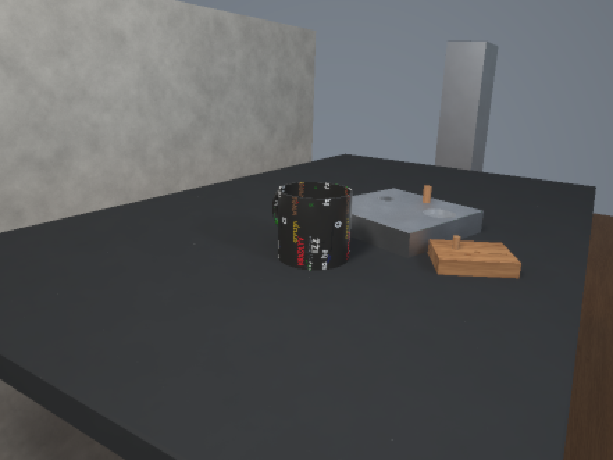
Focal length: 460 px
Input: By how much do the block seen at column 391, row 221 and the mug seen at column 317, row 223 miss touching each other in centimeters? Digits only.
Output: 5
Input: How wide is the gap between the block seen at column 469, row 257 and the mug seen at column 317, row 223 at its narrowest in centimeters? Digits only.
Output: 11
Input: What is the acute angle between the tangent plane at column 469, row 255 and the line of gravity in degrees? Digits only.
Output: 88
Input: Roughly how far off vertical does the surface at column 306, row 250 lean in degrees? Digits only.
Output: 0
